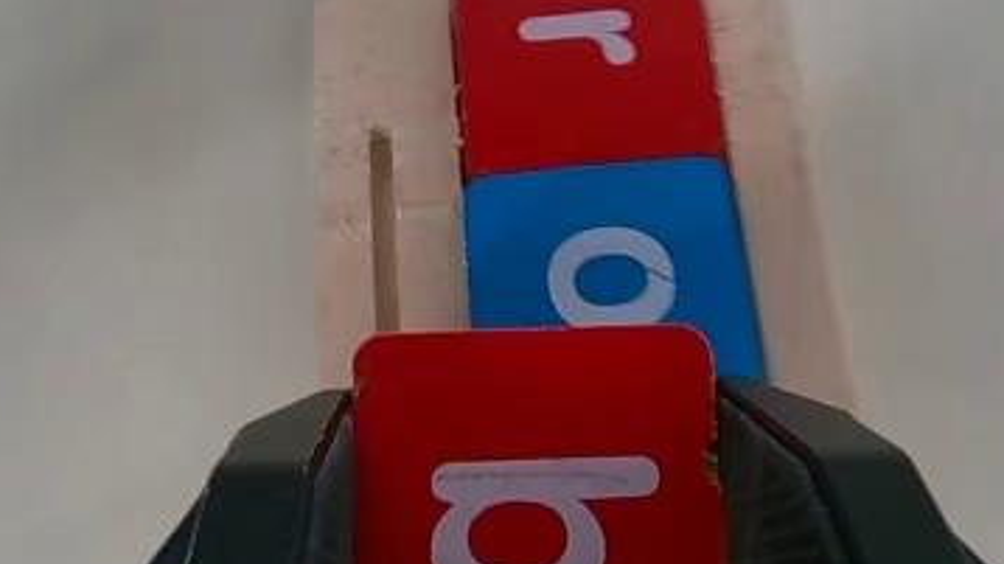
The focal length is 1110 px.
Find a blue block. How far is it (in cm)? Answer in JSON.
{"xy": [626, 245], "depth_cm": 13.0}
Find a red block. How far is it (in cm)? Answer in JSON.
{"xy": [539, 506], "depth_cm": 9.4}
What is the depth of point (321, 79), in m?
0.15
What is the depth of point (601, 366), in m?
0.10
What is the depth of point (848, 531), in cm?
6.9
